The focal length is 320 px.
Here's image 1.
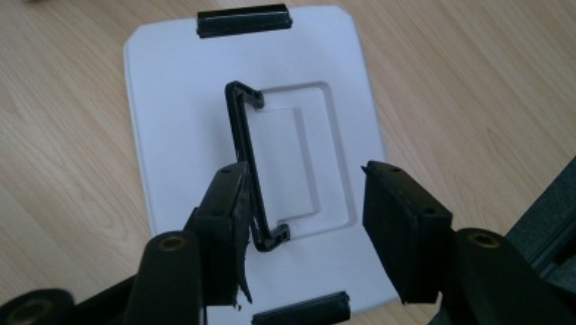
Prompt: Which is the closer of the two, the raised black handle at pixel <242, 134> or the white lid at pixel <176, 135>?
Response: The raised black handle

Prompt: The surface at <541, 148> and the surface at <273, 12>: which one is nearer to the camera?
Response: The surface at <273, 12>

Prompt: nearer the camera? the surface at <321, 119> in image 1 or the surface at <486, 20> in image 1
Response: The surface at <321, 119> in image 1

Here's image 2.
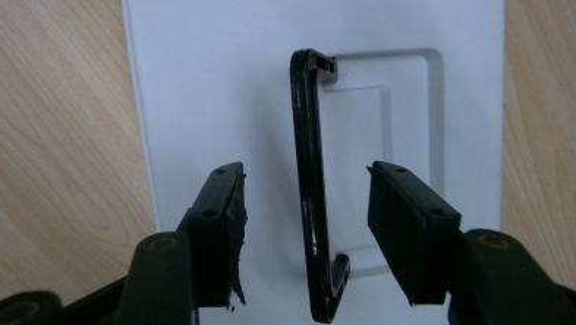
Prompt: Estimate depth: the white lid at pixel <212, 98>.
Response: ~15.4 cm

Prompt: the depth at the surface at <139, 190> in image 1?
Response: ~23.4 cm

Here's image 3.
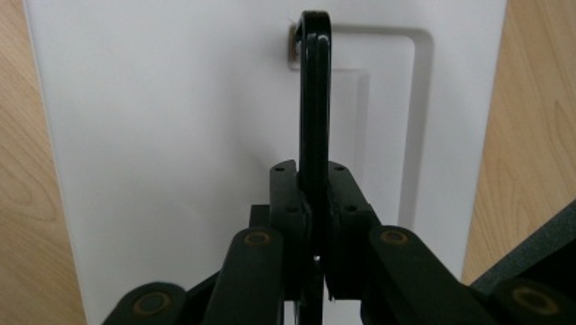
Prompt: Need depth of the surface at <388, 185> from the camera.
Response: ~20.3 cm

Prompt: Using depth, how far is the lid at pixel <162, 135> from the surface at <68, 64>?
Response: ~5.3 cm

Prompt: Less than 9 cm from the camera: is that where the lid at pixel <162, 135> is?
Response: Nope

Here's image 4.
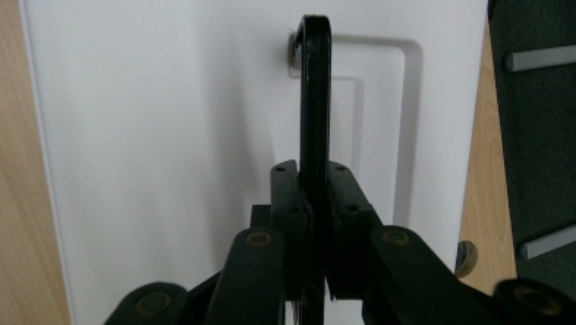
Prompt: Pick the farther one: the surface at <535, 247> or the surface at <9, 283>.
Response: The surface at <535, 247>

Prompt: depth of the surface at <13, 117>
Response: ~24.8 cm

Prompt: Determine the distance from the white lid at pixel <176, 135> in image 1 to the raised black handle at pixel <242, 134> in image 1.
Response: ~6.1 cm

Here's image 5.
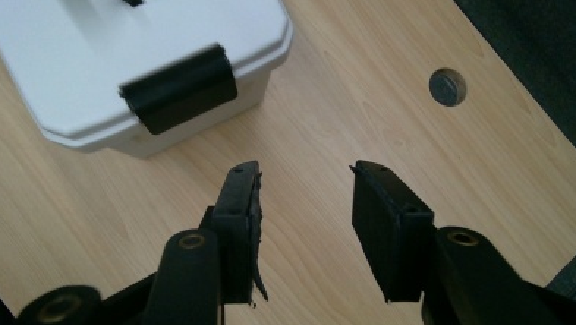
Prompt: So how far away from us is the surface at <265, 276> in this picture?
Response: ~33.1 cm

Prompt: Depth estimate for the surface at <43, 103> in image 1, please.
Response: ~22.6 cm

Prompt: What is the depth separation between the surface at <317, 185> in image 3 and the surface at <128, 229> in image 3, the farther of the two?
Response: ~8.5 cm

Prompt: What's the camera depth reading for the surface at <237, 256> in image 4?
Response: ~6.5 cm

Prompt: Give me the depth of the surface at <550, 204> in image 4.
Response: ~146.7 cm

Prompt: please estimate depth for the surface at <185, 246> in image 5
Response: ~6.6 cm

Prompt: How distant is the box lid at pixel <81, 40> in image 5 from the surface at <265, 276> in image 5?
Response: ~26.1 cm

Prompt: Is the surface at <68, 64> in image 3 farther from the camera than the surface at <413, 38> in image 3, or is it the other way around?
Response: The surface at <413, 38> in image 3

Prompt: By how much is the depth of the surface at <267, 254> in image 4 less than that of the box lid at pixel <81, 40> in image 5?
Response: 13.0 cm

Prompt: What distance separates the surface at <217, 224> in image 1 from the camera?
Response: ~7.1 cm

